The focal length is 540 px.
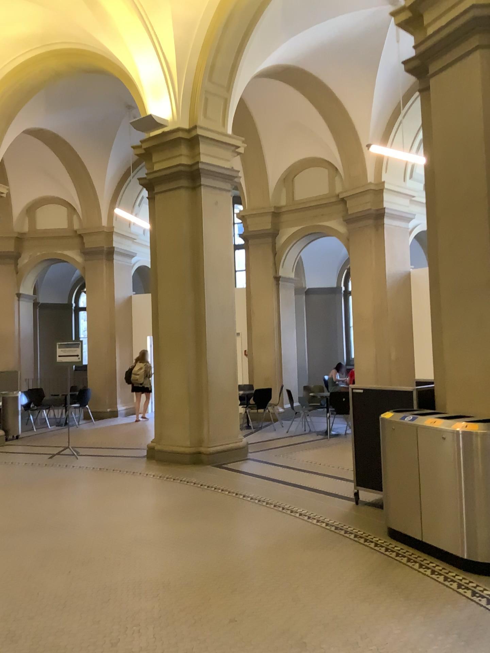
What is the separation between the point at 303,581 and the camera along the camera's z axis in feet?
11.8

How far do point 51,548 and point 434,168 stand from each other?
445 centimetres

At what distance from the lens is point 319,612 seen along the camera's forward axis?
3.19 meters

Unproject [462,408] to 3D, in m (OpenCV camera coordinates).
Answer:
(1.80, 0.73, 4.50)

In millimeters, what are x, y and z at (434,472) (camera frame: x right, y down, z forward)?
(1361, 1094, 3904)

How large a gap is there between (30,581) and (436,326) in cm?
374

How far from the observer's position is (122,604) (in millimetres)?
3381

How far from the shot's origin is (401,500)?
4.21m

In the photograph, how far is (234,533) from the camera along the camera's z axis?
4.57 m

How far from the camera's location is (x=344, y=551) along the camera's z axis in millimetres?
4086

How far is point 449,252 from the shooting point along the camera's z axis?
4.64m

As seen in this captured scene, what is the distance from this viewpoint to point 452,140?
180 inches

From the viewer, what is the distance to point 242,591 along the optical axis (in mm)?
3484

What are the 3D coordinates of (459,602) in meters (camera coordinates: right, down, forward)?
(1.30, 1.70, 3.28)
